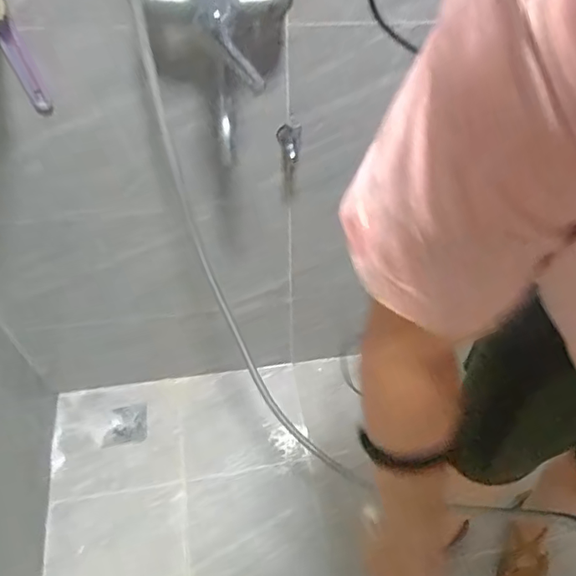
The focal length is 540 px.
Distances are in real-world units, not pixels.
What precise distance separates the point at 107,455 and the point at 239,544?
41.4 cm

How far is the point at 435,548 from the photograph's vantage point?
1.151m

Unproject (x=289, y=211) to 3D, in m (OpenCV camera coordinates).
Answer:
(0.013, -0.132, 1.066)

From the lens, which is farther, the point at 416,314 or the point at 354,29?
the point at 354,29

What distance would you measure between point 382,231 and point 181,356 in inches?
45.23

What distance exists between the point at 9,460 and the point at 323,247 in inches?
36.53

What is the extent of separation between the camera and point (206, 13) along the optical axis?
0.726 m

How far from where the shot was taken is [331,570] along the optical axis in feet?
3.780

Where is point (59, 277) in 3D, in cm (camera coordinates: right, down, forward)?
(-43.9, -0.3, 113.5)

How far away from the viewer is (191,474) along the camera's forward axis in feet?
4.348

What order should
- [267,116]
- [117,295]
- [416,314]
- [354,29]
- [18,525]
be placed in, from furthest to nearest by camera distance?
[18,525] → [117,295] → [267,116] → [354,29] → [416,314]

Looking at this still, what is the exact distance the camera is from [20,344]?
125.3 centimetres

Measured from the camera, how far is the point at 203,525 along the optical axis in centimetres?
122.8

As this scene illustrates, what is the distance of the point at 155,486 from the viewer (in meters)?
1.320

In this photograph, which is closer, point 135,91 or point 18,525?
point 135,91

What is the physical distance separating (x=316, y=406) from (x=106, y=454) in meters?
0.547

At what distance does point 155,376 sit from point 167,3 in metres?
0.955

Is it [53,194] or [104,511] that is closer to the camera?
[53,194]

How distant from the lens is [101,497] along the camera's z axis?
1.303 m

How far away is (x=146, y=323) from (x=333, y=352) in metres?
0.506

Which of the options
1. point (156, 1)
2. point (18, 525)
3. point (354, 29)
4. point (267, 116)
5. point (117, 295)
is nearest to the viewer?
point (156, 1)

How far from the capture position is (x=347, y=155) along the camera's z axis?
99.8 cm

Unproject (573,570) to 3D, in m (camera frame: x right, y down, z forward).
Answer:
(0.650, 0.646, 1.069)
